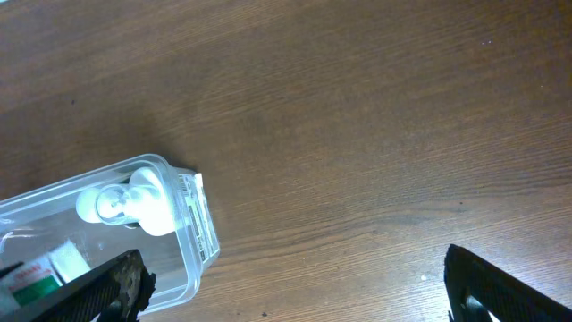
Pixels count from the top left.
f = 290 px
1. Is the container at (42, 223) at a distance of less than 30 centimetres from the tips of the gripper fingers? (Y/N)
N
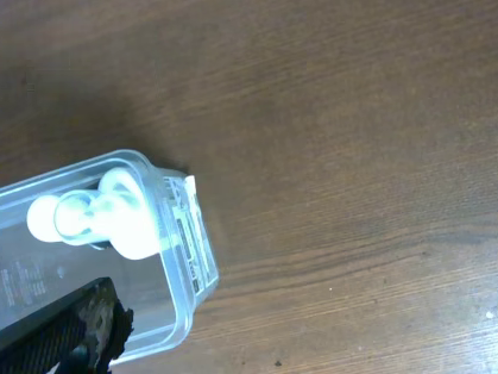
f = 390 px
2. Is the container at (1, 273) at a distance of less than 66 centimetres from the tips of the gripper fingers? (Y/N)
Y
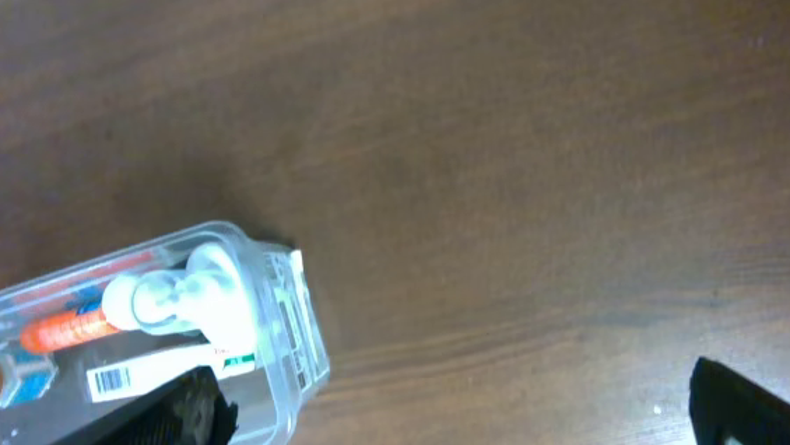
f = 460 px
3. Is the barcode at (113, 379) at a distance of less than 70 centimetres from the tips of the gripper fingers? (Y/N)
Y
